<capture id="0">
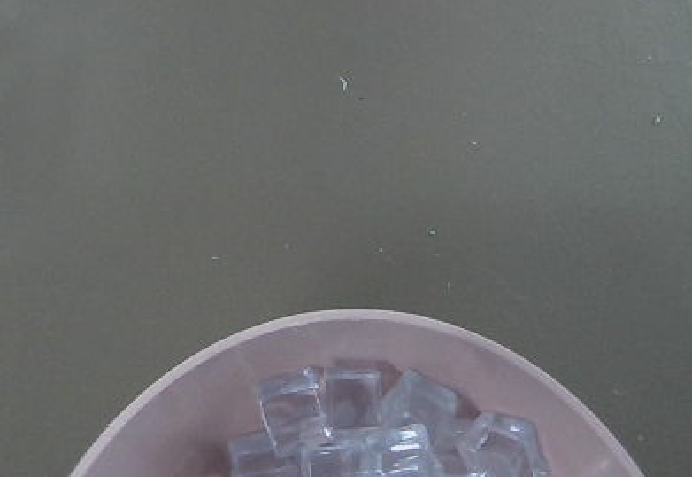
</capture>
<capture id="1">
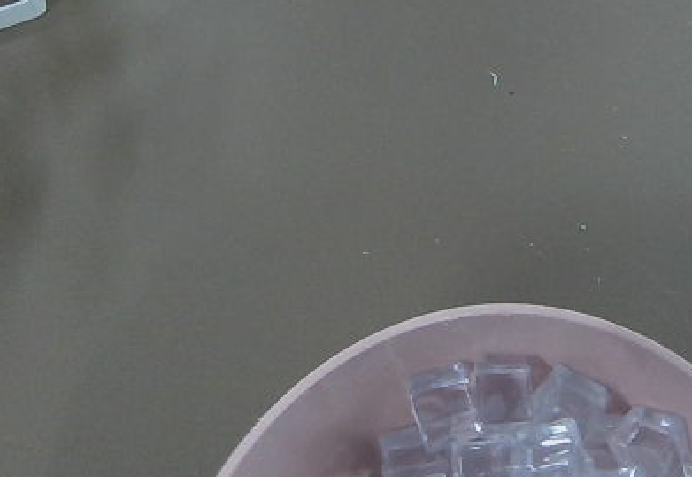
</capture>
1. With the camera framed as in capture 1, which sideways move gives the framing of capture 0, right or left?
Right
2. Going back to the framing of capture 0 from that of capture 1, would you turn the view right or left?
Right
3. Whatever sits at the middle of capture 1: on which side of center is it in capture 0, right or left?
Left
